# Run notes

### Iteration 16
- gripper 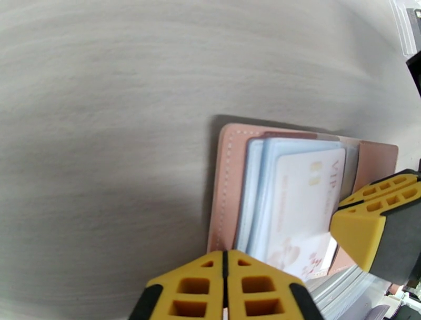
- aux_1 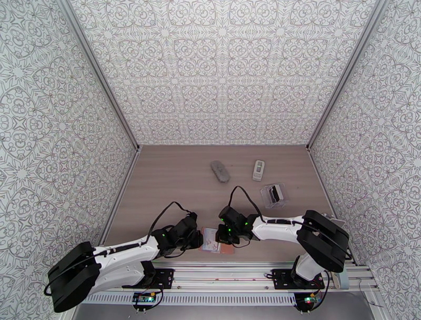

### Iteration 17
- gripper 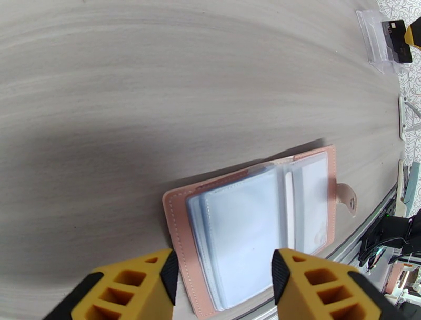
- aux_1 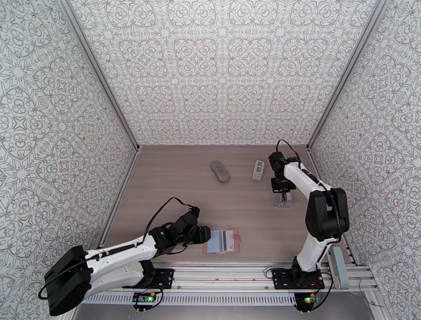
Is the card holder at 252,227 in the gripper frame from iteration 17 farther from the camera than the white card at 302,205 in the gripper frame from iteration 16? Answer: Yes.

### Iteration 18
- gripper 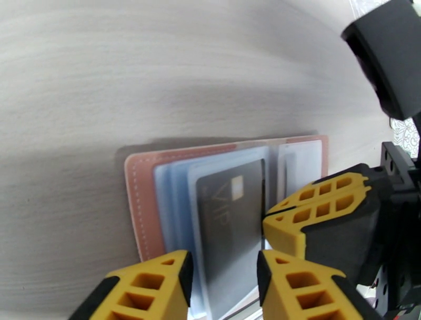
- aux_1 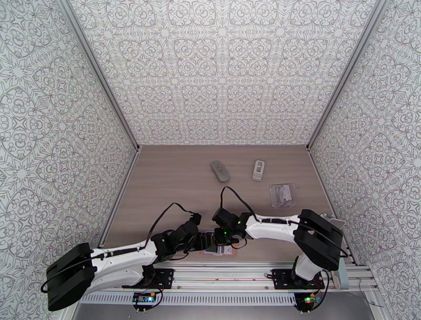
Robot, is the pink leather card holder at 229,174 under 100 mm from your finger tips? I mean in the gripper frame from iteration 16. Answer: Yes.
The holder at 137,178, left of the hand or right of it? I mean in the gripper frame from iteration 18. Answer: Left.
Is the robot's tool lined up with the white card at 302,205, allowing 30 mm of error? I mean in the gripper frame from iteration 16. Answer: No.
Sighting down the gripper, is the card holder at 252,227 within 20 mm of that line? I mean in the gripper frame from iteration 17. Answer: No.
